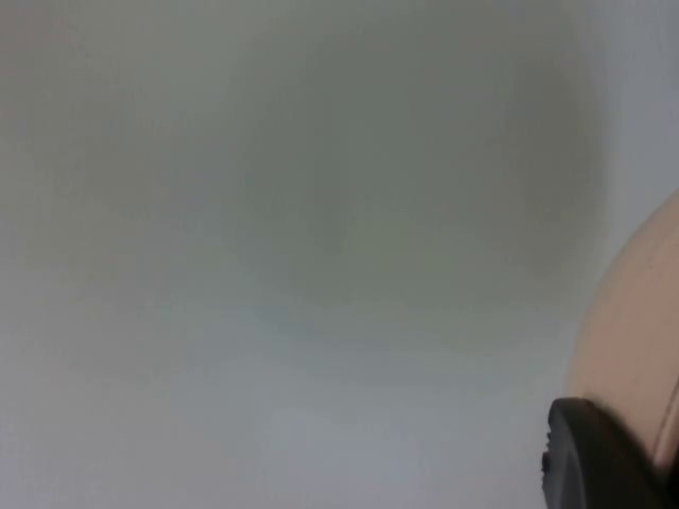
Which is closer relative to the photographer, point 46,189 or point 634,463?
point 634,463

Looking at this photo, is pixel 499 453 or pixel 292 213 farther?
pixel 499 453

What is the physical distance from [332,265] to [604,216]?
113mm

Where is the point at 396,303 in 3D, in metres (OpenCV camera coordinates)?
(0.019, 0.014, 0.238)

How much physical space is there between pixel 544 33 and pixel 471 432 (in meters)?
0.154

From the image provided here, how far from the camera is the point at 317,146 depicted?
22.3cm

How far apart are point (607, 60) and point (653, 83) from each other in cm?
2.3

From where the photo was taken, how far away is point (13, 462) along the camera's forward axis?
206 mm

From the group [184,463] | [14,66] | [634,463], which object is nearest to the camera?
[634,463]

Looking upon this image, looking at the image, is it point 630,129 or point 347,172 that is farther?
point 630,129

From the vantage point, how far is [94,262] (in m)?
0.206

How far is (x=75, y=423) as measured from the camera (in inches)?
8.28

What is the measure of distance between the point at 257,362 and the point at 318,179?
67 mm

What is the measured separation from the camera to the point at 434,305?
0.243 m

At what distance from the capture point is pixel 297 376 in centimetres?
23.1

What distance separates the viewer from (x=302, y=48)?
0.218 meters

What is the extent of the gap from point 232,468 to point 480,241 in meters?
0.121

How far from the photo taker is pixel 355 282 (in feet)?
0.764

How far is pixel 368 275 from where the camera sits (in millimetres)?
234

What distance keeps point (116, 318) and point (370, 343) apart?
8.8 centimetres

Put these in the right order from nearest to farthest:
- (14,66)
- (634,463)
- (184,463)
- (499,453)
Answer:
1. (634,463)
2. (14,66)
3. (184,463)
4. (499,453)

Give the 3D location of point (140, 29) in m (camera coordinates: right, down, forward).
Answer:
(-0.063, -0.073, 0.202)

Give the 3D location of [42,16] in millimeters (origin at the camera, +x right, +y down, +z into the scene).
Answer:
(-89, -74, 194)
